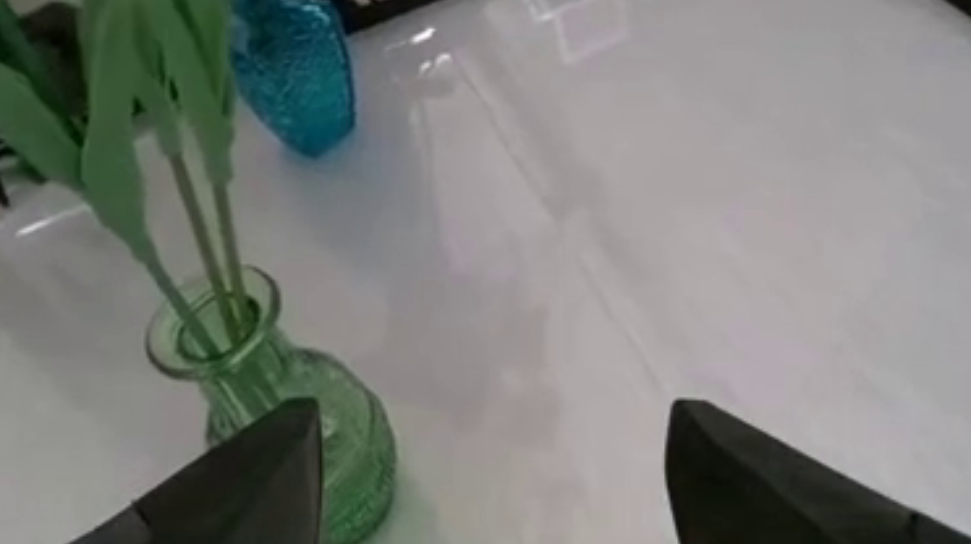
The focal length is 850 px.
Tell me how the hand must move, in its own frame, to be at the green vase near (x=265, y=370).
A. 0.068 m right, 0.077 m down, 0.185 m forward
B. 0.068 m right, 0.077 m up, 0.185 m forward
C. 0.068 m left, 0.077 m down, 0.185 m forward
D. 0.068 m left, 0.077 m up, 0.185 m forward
C. 0.068 m left, 0.077 m down, 0.185 m forward

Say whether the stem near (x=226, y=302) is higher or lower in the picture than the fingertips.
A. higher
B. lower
A. higher

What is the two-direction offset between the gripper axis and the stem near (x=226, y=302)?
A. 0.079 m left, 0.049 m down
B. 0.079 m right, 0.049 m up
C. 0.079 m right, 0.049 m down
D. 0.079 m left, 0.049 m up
A. 0.079 m left, 0.049 m down

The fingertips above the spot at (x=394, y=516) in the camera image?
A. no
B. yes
B. yes

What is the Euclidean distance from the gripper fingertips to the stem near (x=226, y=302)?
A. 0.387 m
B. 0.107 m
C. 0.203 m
C. 0.203 m

